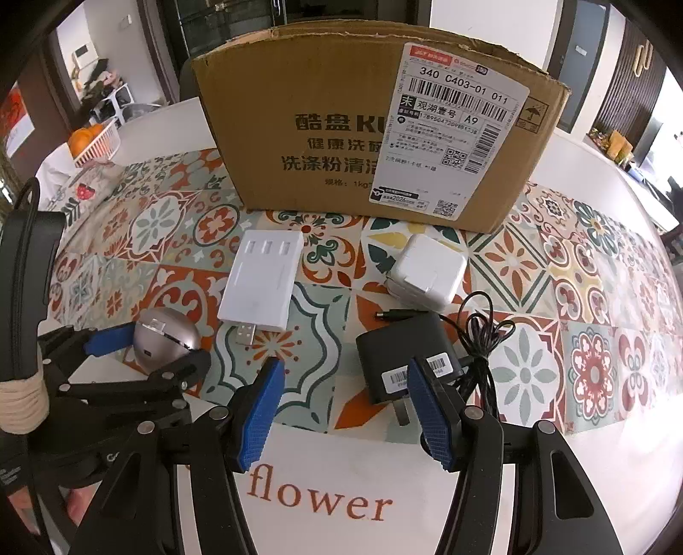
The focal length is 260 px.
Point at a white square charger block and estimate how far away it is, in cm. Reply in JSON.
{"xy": [427, 271], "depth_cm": 16.2}
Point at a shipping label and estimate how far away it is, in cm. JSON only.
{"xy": [442, 135], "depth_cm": 13.3}
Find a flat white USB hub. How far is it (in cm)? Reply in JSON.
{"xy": [262, 281], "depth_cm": 17.4}
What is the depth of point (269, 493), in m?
0.126
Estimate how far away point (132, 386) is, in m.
0.091
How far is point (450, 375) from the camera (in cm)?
12.8
